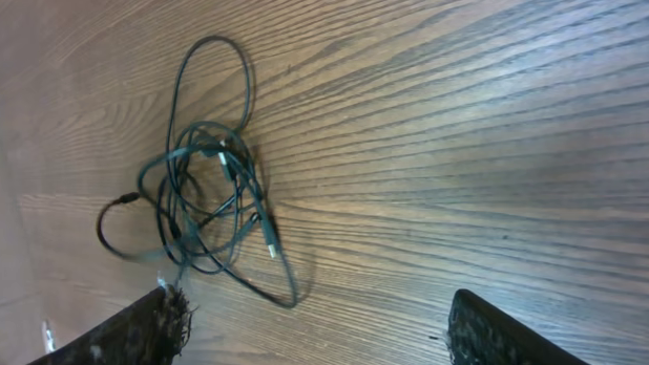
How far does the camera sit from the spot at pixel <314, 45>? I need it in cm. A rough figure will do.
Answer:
26 centimetres
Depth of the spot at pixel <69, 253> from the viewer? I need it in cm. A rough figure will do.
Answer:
62 centimetres
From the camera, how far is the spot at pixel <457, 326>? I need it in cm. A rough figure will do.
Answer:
9 centimetres
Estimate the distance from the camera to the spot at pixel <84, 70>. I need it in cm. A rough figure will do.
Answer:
46 centimetres
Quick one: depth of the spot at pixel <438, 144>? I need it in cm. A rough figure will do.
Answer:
22 centimetres
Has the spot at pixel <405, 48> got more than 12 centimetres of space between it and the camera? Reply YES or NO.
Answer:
YES
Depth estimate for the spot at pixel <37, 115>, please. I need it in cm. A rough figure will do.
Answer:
58 centimetres
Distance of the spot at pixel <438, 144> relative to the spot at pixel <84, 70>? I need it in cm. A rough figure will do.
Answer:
49 centimetres
